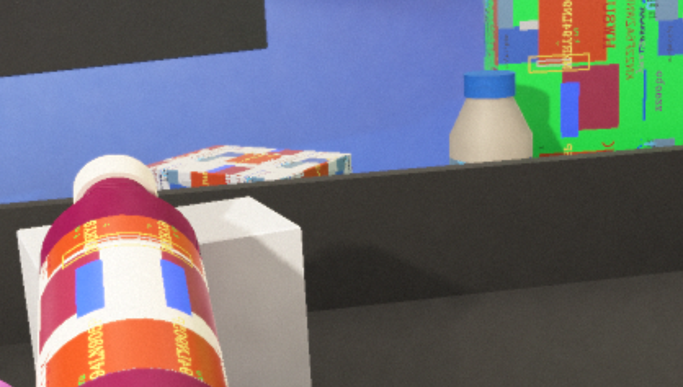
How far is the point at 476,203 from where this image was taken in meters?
0.564

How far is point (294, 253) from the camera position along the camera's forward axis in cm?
39.6

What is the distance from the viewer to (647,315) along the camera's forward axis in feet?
1.727

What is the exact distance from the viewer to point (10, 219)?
52.5cm

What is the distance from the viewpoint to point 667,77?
0.653 metres

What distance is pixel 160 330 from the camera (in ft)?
0.912

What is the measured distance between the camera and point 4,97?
162.0cm

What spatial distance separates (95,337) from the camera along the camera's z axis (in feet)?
0.901
